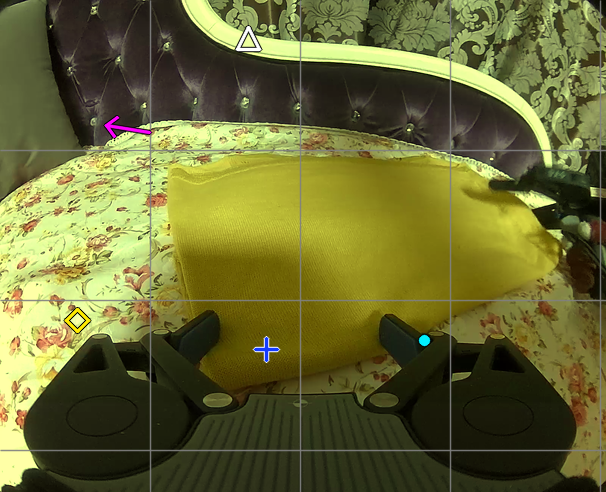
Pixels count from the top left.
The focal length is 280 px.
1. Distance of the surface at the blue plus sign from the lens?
Close to 128 millimetres.
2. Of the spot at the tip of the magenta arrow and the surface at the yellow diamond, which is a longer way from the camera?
The spot at the tip of the magenta arrow lies farther out.
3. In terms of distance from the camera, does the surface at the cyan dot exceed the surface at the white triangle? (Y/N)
N
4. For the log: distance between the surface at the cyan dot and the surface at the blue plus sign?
Just about 72 millimetres.
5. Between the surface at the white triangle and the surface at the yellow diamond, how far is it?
491 millimetres
